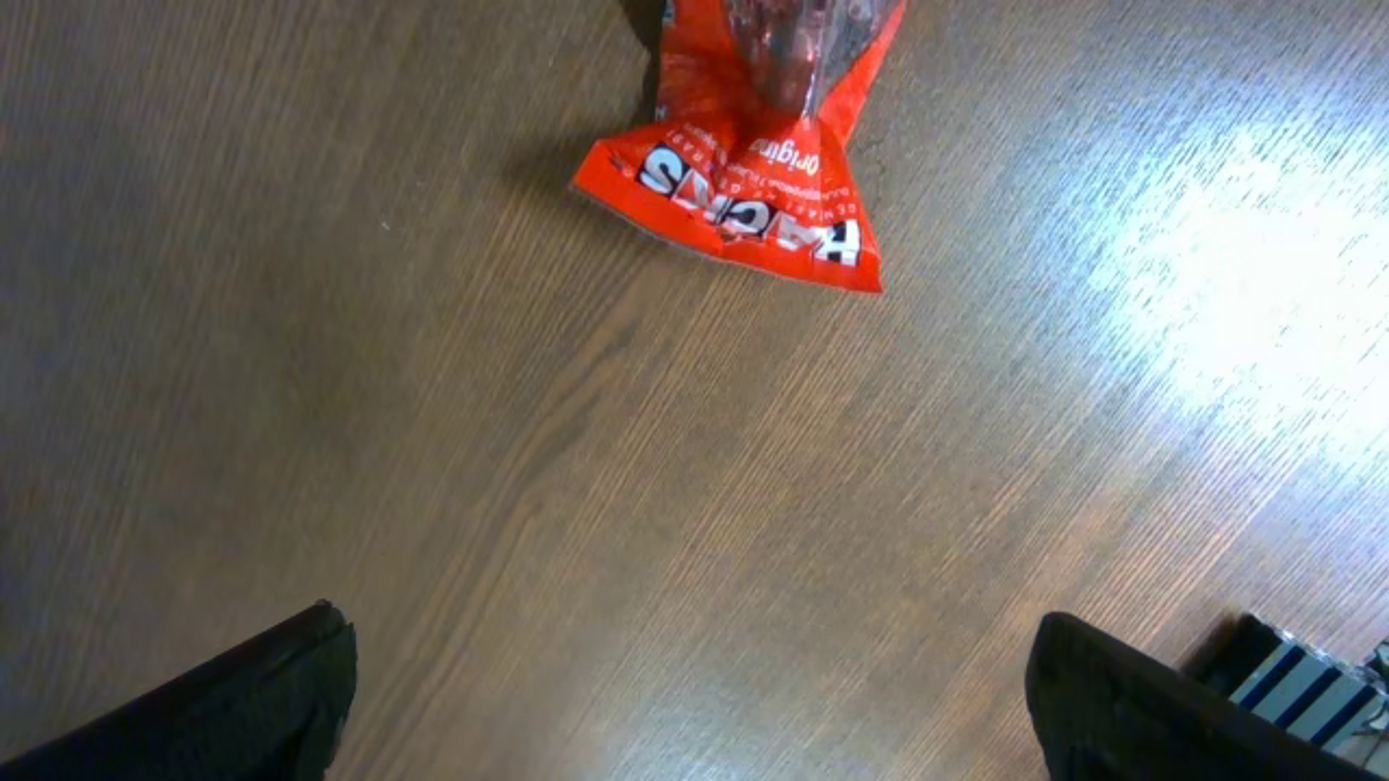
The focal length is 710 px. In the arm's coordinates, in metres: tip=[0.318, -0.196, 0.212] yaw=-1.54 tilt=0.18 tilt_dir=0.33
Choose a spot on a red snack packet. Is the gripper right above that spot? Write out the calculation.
Red snack packet: pixel (725, 176)
Where the gripper would land: (719, 340)
Error right in the image ≈ 0.003 m
Error up in the image ≈ 0.067 m
Image right, in the arm's axes = (cos(yaw), sin(yaw)) = (cos(-1.54), sin(-1.54)) = (0.031, -1.000)
Image up, in the arm's axes = (-sin(yaw), cos(yaw)) = (1.000, 0.031)
Move = error right × image right + error up × image up = 0.003 × (0.031, -1.000) + 0.067 × (1.000, 0.031) = (0.067, -0.001) m
Target = tip + move = (0.318, -0.196) + (0.067, -0.001) = (0.385, -0.197) m
Distance to move = √(0.067² + (-0.001)²) = 0.067 m
Lined up (within 0.02 m)? 0.067 ≥ 0.02, so no
